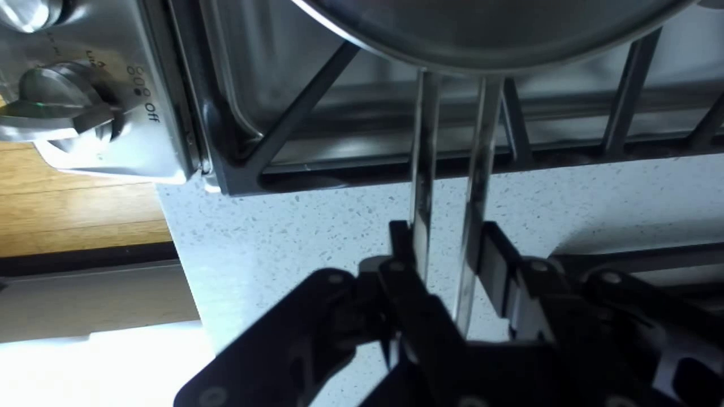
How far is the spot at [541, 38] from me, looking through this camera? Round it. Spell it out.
fourteen centimetres
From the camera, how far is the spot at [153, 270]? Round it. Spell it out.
one hundred thirty-nine centimetres
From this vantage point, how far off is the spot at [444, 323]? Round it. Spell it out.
nine centimetres
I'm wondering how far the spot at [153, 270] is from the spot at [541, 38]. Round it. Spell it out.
one hundred forty-nine centimetres
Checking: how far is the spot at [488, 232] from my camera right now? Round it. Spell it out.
sixteen centimetres
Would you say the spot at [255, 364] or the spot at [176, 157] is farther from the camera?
the spot at [176, 157]
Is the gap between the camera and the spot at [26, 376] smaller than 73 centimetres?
no
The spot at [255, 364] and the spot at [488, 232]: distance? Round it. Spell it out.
ten centimetres
